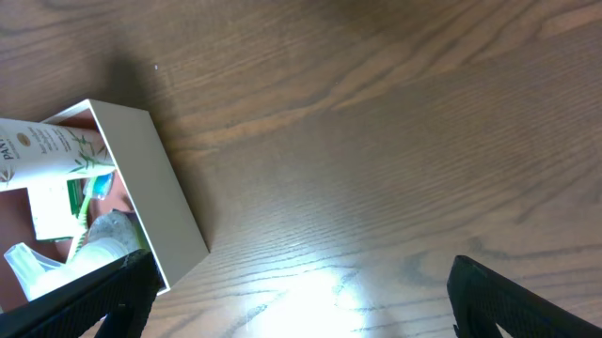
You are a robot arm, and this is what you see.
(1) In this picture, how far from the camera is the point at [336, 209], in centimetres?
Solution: I'd estimate 34.6 cm.
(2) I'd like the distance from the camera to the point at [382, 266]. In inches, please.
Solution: Roughly 13.5 in.
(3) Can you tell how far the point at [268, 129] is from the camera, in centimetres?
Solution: Close to 35.0 cm.
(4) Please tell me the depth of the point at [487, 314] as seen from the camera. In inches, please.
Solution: The point at [487, 314] sits about 2.9 in away.
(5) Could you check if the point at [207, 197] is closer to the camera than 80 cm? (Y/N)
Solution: Y
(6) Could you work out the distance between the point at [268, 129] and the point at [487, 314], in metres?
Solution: About 0.298 m, straight-line.
